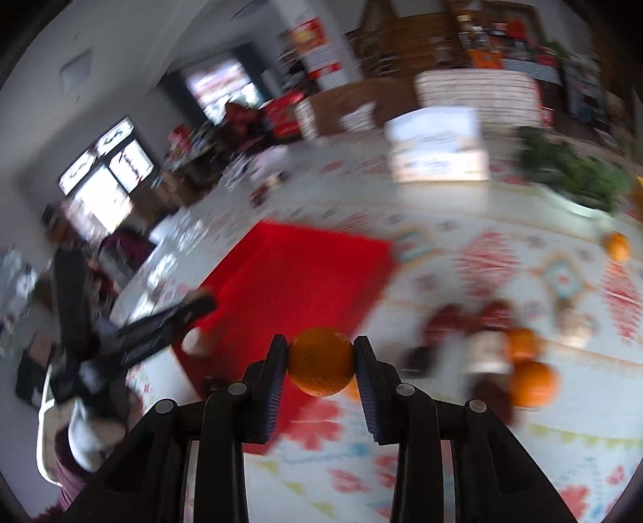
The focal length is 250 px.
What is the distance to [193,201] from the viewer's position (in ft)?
12.866

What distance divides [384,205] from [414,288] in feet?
0.515

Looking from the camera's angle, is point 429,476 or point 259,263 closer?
point 429,476

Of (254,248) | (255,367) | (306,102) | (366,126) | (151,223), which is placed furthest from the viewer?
(151,223)

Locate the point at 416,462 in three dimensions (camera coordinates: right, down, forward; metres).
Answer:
(0.026, 0.048, 0.047)

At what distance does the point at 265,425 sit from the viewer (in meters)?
0.066

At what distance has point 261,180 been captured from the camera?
2.119 ft

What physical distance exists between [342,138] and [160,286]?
2.036 feet

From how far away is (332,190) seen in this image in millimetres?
429

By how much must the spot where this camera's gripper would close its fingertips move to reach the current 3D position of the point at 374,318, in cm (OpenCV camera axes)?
(5.4, 0.3, 10.2)

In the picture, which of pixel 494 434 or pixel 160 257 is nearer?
pixel 494 434

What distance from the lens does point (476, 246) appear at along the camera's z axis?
0.229 meters

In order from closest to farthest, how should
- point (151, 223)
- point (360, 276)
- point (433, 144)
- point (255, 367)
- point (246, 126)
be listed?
point (255, 367) < point (360, 276) < point (433, 144) < point (246, 126) < point (151, 223)

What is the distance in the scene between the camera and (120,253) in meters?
0.960

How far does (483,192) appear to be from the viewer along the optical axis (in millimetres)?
273

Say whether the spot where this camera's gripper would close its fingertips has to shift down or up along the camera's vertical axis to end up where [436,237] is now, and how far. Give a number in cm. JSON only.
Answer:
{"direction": "up", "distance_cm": 8.3}

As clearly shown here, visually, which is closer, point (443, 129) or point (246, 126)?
point (443, 129)

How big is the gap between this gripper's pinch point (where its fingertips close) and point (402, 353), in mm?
102

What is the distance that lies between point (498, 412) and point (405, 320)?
122mm

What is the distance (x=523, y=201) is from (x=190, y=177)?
15.860 feet

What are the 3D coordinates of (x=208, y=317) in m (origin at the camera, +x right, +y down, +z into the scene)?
(-0.160, 0.058, 0.335)

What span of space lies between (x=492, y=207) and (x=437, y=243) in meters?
0.103

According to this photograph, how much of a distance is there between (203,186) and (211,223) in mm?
4036

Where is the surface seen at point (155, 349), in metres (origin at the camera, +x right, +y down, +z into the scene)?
(-0.111, 0.049, 0.137)

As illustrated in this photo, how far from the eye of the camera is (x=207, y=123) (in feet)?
11.011

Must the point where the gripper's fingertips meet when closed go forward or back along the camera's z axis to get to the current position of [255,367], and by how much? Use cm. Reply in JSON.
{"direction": "back", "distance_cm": 3.6}

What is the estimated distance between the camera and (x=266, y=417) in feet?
0.226
